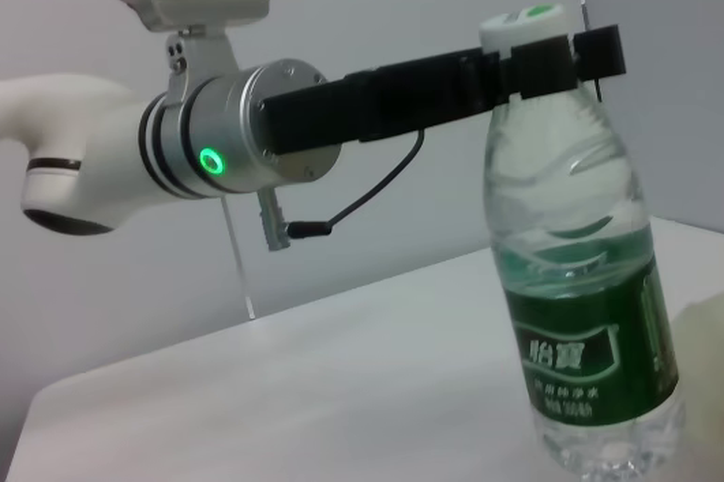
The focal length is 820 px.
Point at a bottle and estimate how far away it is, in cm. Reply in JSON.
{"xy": [566, 215], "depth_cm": 28.6}
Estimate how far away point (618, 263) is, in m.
0.29
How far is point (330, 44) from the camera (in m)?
0.81
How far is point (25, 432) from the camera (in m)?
0.62
